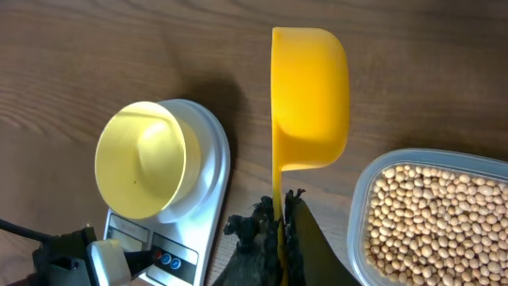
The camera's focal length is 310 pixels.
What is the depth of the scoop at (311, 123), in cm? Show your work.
True span ≈ 2.6 cm
Edges: (272, 123), (348, 123)
Span in the image = 348 - 272 = 76 px
Depth = focal length · true span / span in the image = 310 · 2.6 / 76 = 10.6 cm
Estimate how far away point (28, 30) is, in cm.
55.4
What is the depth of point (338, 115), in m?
0.100
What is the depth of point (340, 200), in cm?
31.3
